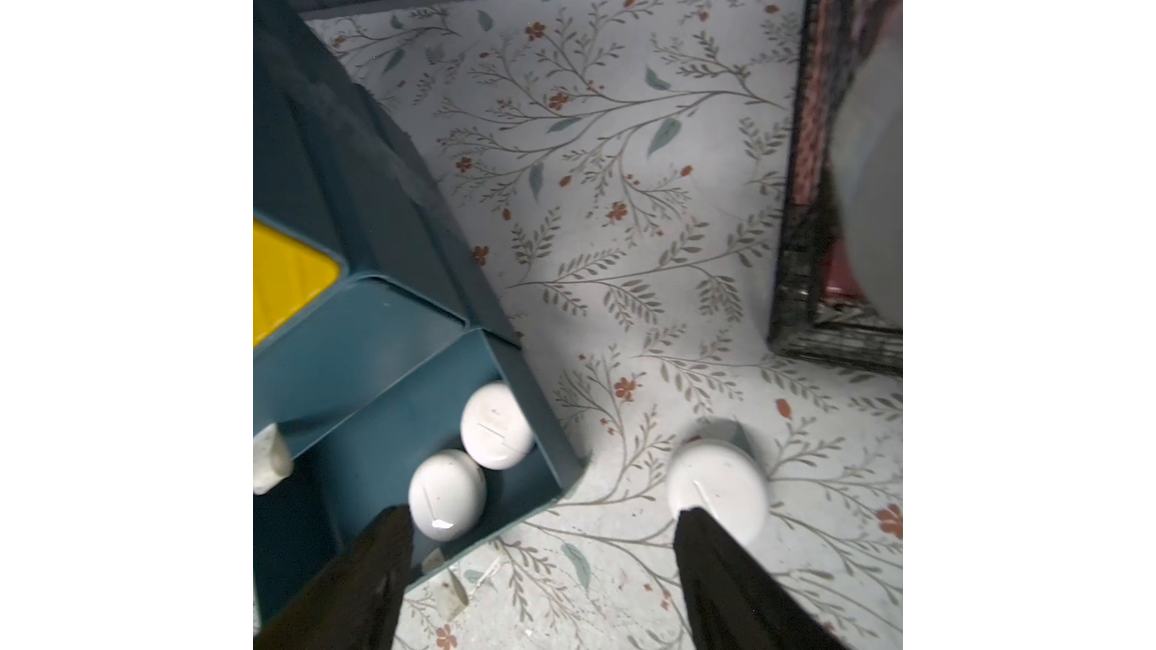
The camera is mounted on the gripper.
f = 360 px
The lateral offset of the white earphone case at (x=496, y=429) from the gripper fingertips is 1.3 inches to the left.
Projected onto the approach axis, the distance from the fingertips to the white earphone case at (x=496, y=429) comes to 4.1 inches.
